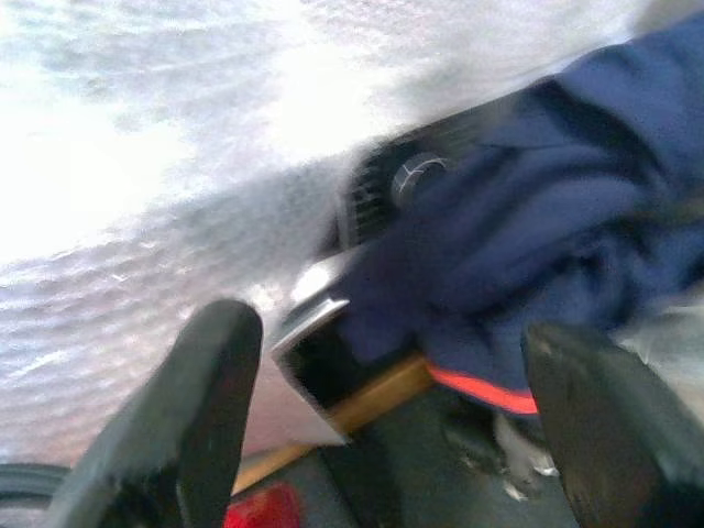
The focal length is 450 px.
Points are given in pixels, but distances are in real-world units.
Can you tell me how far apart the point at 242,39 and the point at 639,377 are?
0.131 metres

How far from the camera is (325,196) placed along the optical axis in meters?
0.218

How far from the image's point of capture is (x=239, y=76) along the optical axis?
0.141 m

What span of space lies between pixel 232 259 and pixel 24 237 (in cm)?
7.6

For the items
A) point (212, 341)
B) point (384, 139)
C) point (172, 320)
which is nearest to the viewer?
point (212, 341)

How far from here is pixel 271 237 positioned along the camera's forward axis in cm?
19.9

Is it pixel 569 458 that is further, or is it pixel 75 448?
pixel 75 448

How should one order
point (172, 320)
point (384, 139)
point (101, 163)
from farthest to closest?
point (384, 139) > point (172, 320) > point (101, 163)

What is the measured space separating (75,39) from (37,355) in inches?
3.58

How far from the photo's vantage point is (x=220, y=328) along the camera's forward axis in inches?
3.15

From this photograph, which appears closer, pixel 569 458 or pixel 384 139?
pixel 569 458

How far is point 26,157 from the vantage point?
0.351 ft

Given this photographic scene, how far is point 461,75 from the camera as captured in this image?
0.755 feet

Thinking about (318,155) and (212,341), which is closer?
(212,341)

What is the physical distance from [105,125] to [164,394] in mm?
86

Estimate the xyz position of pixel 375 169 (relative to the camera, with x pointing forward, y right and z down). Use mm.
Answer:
(237, 11, -49)

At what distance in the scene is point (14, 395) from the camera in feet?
0.446

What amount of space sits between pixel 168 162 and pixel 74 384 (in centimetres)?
8.1

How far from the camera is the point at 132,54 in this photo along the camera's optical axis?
114 mm

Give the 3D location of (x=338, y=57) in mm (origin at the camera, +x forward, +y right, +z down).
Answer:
(169, -7, -78)

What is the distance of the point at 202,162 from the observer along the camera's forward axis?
0.148 meters

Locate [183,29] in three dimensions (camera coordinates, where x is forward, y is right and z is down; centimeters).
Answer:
(11.9, -4.6, -6.2)

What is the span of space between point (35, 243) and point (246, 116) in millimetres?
74
